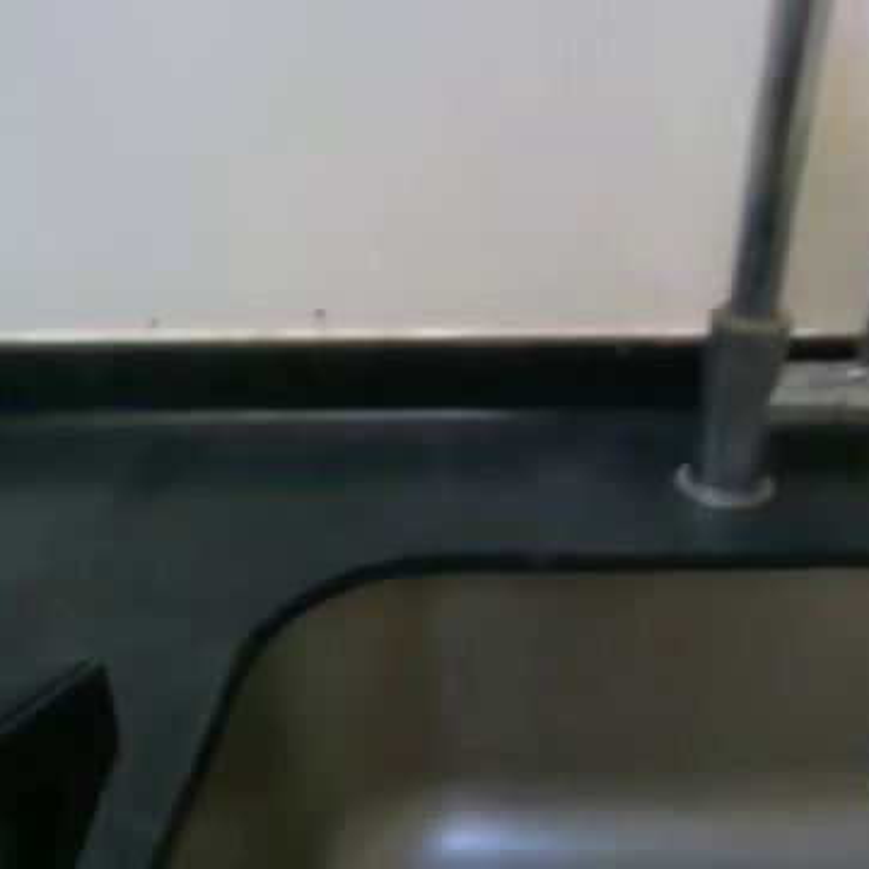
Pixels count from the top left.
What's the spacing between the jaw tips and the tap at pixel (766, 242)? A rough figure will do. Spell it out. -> Thirty-seven centimetres
